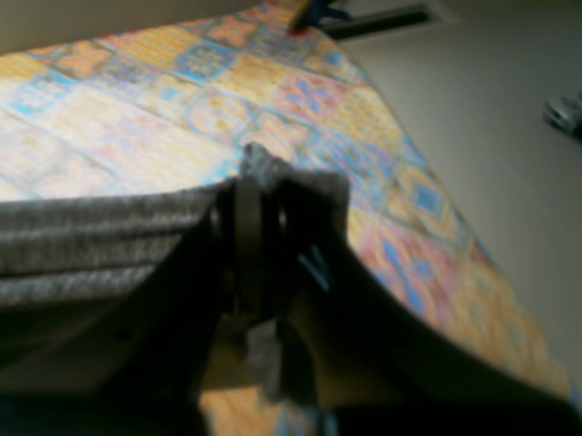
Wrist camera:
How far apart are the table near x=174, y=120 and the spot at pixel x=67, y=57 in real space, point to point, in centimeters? Approx. 24.7cm.
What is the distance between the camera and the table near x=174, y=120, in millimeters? Approx. 412mm.
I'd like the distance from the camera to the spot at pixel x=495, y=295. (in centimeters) Approx. 29.9cm.
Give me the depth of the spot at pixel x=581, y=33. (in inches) Approx. 20.7in.
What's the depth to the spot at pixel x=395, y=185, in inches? Approx. 14.3in.
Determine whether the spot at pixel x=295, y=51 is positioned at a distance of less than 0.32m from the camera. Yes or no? No.
